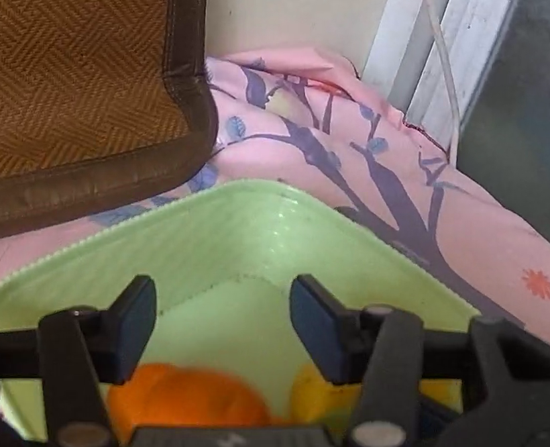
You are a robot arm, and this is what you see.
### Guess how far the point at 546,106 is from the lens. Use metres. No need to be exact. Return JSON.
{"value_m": 0.43}

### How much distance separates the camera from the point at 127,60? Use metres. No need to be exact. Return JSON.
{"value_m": 0.33}

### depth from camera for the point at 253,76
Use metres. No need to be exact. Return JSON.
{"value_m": 0.39}

